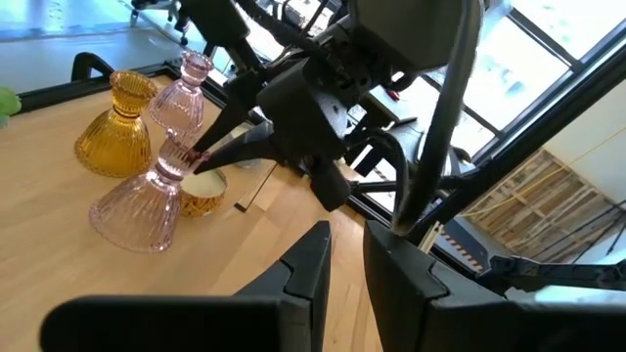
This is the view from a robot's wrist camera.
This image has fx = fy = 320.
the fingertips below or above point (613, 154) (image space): below
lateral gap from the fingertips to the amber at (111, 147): left 21 cm
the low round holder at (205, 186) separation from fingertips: 25 cm
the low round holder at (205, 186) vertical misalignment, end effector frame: down 6 cm
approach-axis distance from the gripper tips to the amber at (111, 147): 20 cm
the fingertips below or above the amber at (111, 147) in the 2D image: below
